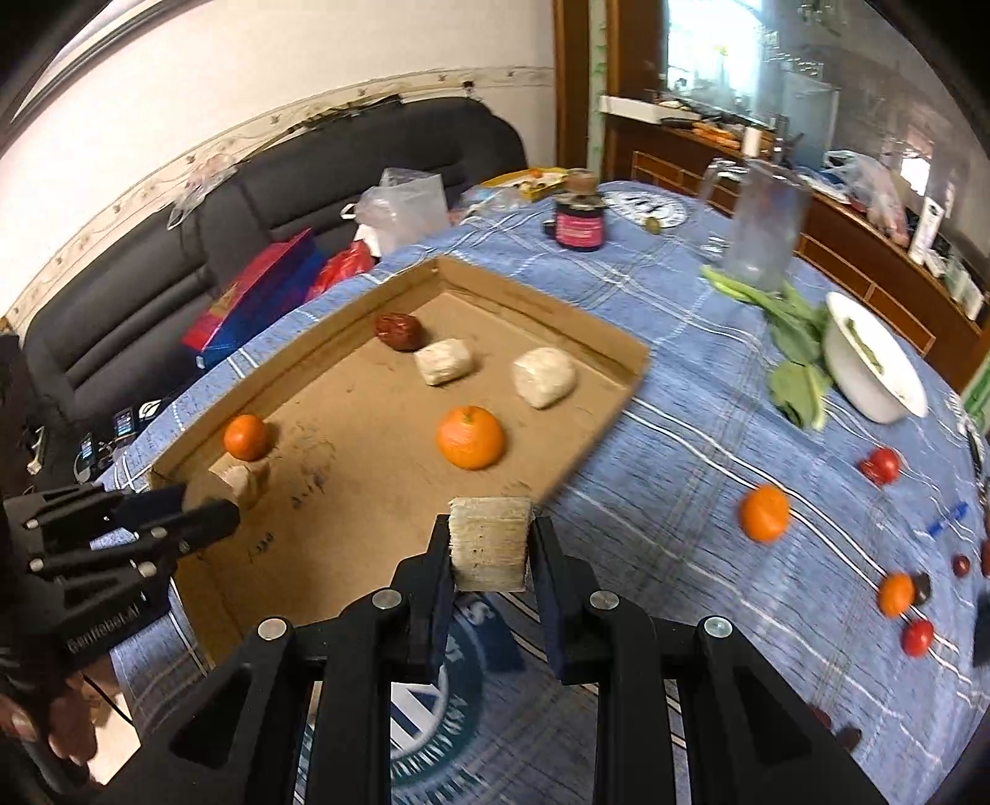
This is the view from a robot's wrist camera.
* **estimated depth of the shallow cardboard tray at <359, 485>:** 21.5 centimeters
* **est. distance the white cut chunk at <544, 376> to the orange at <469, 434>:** 6.0 centimeters
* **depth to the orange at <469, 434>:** 20.1 centimeters
